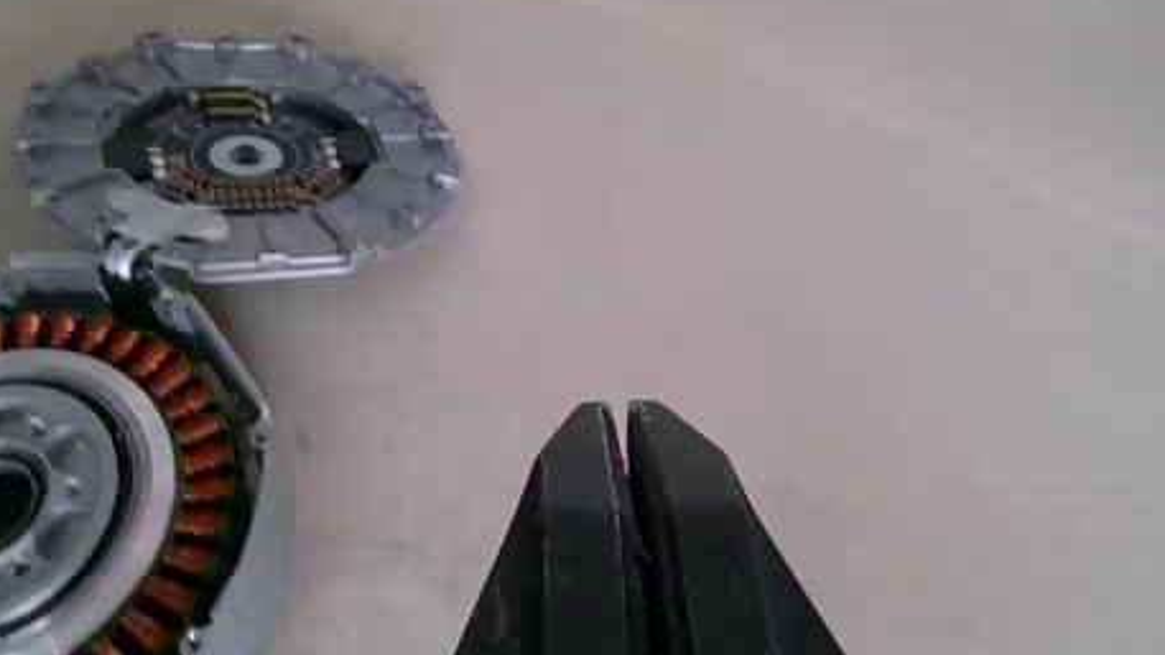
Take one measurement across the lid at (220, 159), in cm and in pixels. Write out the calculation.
Real span ~ 8.6 cm
Endpoints: (18, 152), (456, 168)
Apparent span = sqrt((456 - 18)**2 + (168 - 152)**2) = 438 px
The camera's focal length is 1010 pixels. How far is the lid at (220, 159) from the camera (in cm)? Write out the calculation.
Distance from the camera = focal length * real span / apparent span = 1010 * 8.6 / 438 = 19.8 cm
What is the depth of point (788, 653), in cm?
6.9
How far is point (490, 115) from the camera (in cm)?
24.3
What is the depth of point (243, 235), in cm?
18.8
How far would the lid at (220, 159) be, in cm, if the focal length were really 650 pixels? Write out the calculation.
Distance from the camera = focal length * real span / apparent span = 650 * 8.6 / 438 = 12.8 cm
